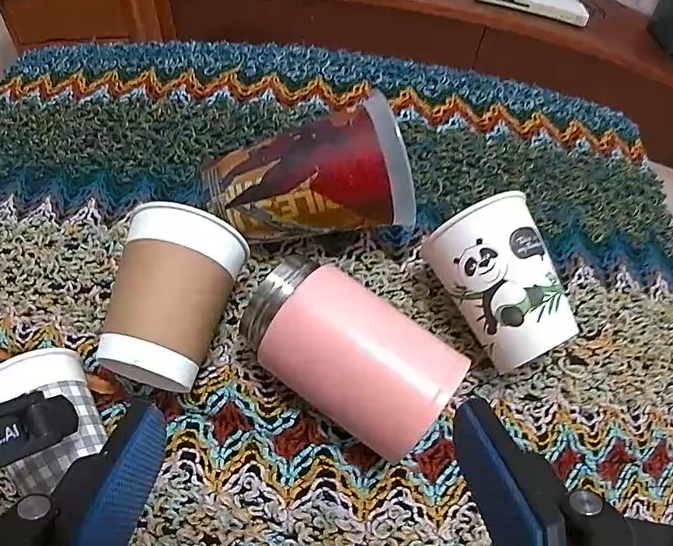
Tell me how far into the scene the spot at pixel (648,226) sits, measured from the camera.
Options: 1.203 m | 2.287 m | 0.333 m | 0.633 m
0.333 m
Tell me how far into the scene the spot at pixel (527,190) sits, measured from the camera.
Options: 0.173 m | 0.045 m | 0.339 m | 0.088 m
0.339 m
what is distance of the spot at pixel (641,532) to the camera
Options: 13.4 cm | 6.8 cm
6.8 cm
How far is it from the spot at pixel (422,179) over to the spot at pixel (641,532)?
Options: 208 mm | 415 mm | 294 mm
294 mm
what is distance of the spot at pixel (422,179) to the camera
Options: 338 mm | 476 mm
338 mm
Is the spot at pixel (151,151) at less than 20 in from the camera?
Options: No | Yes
Yes
